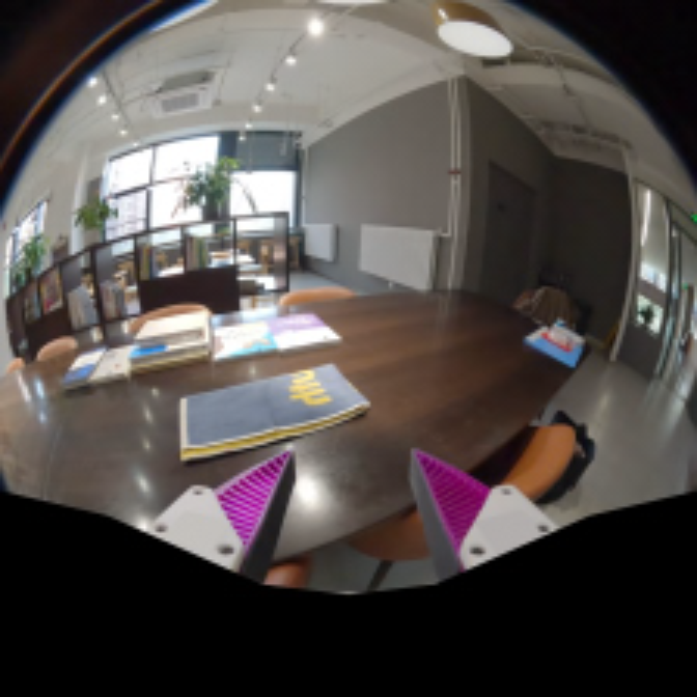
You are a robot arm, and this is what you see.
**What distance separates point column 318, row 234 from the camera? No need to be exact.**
I'd say 509 cm.

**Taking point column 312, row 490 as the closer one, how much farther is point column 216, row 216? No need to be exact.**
Point column 216, row 216 sits 119 cm further back.

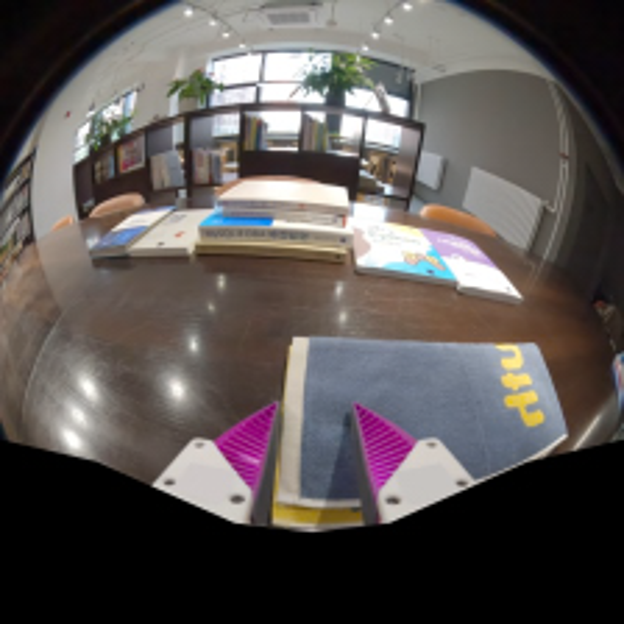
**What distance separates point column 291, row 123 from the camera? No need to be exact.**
I'd say 392 cm.

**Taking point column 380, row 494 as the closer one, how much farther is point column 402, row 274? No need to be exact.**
Point column 402, row 274 sits 30 cm further back.

